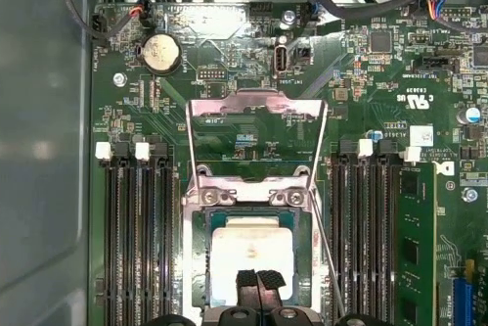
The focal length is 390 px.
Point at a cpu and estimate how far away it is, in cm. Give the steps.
Pixel: (250, 245)
Edges: (208, 261), (293, 261)
Span in the image = 293 - 208 = 85 px
True span: about 4.5 cm
Distance from the camera = focal length * true span / span in the image = 390 * 4.5 / 85 = 20.6 cm
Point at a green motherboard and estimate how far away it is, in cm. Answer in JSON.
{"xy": [412, 76], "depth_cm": 21.7}
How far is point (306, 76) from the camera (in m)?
0.217
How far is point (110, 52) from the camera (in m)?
0.219
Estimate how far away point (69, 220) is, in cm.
19.7
